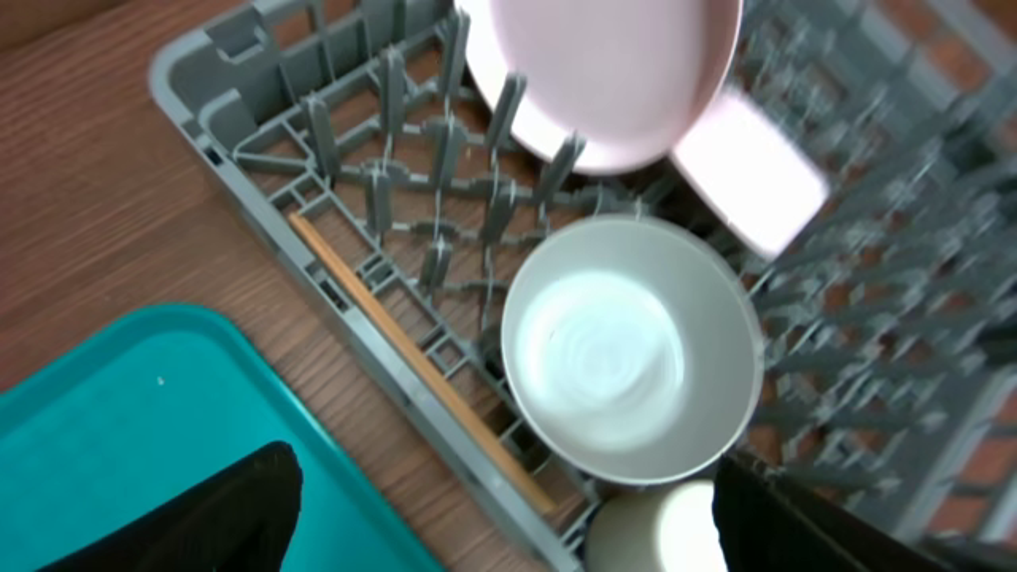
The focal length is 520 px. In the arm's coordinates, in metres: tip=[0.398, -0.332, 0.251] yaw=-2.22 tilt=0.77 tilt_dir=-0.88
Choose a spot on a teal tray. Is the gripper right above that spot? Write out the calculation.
Teal tray: at (164, 399)
Going straight down, the gripper lands at: (422, 448)
Error right in the picture: about -0.155 m
Error up in the picture: about 0.027 m
Picture right, in the arm's axes = (cos(yaw), sin(yaw)) = (cos(-2.22), sin(-2.22)) = (-0.605, -0.797)
Picture up, in the arm's axes = (-sin(yaw), cos(yaw)) = (0.797, -0.605)
Move = error right * picture right + error up * picture up = -0.155 * (-0.605, -0.797) + 0.027 * (0.797, -0.605) = (0.115, 0.107) m
Target = tip + move = (0.398, -0.332) + (0.115, 0.107) = (0.513, -0.225) m
Distance to move = sqrt(0.115^2 + 0.107^2) = 0.157 m
Lined up (within 0.02 m)? 0.157 >= 0.02, so no
